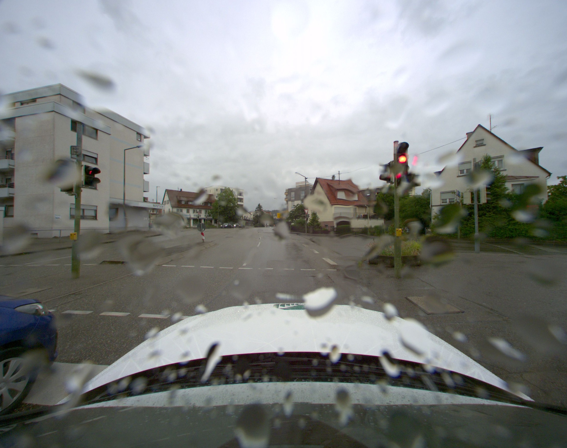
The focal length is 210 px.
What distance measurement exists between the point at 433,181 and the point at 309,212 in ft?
64.8

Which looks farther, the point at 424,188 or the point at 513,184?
the point at 424,188

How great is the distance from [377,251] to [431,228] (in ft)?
57.1

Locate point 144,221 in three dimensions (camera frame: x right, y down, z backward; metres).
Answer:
(-21.27, -0.13, -31.64)

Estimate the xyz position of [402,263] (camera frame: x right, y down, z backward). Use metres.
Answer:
(3.61, 1.24, -6.64)

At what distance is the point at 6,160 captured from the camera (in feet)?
67.6

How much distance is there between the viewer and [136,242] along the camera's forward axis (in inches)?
650

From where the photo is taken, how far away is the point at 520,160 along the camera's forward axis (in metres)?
19.1

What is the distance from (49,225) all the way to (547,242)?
137 feet

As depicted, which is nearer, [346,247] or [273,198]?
[346,247]

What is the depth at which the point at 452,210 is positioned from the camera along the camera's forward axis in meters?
22.3

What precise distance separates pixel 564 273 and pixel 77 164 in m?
12.7

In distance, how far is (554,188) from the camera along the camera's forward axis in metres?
24.0

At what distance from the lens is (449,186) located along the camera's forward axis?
22551 mm

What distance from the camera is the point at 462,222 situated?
19672 millimetres

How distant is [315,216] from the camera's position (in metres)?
32.4

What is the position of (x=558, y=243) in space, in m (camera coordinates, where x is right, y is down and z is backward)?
(18.92, 1.43, -14.83)

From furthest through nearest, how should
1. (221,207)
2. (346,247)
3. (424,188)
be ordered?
(221,207) → (424,188) → (346,247)

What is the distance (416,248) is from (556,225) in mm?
17465

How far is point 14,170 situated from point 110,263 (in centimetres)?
2618

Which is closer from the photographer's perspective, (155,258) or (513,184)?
(155,258)

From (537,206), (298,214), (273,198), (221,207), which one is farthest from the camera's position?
(221,207)

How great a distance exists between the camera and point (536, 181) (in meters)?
18.5
